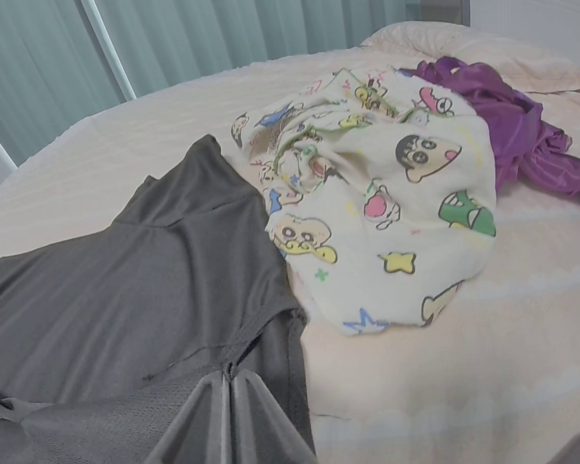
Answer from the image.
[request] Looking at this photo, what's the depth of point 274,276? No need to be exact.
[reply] roughly 7 inches
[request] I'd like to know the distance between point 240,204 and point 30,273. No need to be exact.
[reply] roughly 12 inches
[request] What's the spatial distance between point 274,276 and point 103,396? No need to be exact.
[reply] roughly 6 inches
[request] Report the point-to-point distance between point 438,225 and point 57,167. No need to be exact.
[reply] roughly 34 inches
